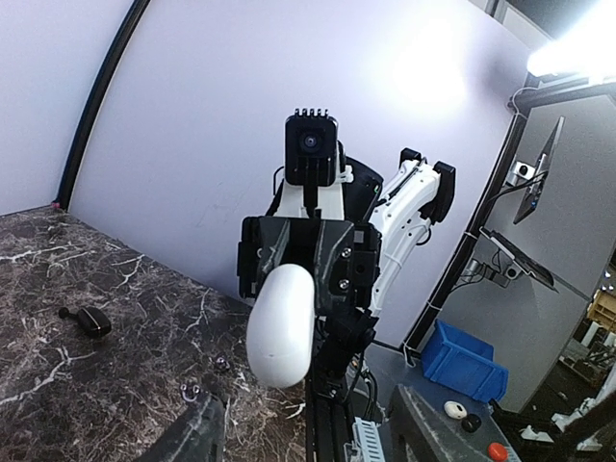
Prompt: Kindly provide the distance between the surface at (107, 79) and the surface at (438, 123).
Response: 83.3 cm

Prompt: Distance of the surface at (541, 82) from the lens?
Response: 59.0 cm

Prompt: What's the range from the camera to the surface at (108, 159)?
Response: 74.3 cm

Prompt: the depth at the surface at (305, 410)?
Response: 45.8 cm

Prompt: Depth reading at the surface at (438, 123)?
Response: 70.7 cm

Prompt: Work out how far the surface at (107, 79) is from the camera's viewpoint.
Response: 68.6 cm

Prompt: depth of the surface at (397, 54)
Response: 67.7 cm

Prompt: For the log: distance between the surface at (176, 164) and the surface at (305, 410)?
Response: 60.4 cm

